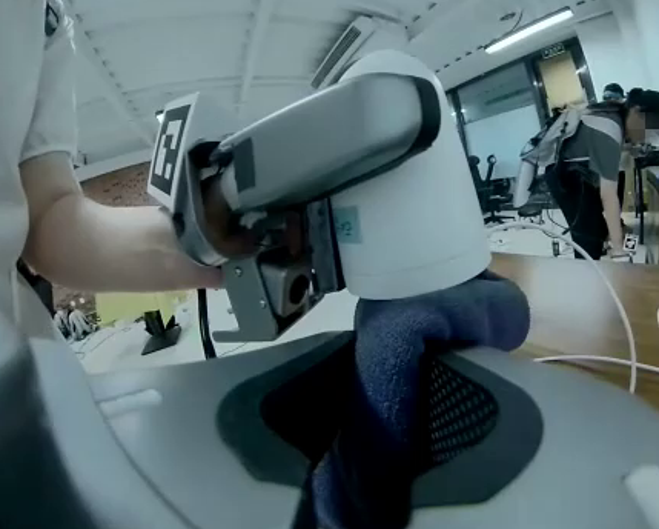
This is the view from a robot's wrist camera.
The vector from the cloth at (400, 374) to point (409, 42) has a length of 11.1ft.
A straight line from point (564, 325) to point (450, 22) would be 11.5ft long.
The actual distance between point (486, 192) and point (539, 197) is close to 3.7ft.
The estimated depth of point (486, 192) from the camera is 9.1ft.
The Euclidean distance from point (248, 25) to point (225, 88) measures 4.1ft.
